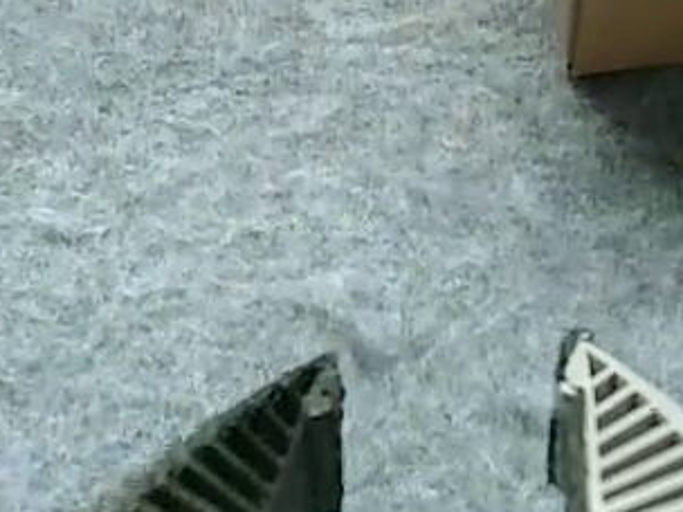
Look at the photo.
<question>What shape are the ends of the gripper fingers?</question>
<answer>Pointed, like narrow triangles</answer>
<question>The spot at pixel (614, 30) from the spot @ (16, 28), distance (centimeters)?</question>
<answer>The 3D distance between the spot at pixel (614, 30) and the spot @ (16, 28) comes to 12.4 cm.</answer>
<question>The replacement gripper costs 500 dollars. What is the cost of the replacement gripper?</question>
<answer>The replacement gripper costs 500 dollars.</answer>
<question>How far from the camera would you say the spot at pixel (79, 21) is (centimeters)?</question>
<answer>The distance from the camera to the spot at pixel (79, 21) comes out to 21.5 cm.</answer>
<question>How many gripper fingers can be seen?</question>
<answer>Two gripper fingers can be seen.</answer>
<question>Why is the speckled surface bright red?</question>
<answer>The speckled surface isn't red; it is a light bluish grey.</answer>
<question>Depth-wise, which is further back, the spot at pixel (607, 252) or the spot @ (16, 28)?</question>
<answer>Seen from the camera, of the spot at pixel (607, 252) and the spot @ (16, 28) the further one is the spot @ (16, 28).</answer>
